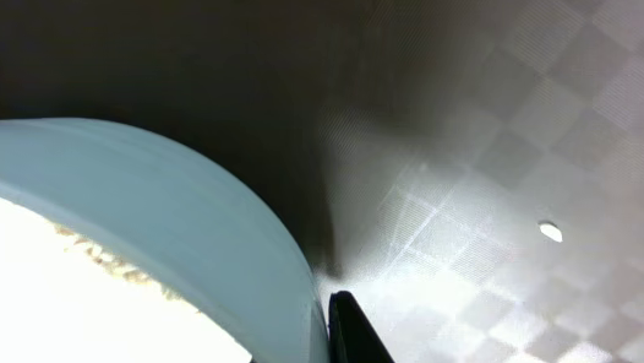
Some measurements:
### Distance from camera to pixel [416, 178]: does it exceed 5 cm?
yes

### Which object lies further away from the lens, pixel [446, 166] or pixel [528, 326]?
pixel [528, 326]

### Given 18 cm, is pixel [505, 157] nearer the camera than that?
yes

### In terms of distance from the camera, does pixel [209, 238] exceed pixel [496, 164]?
no

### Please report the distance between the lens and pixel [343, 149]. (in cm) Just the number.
8.7

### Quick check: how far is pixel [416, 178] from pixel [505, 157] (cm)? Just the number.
2.0

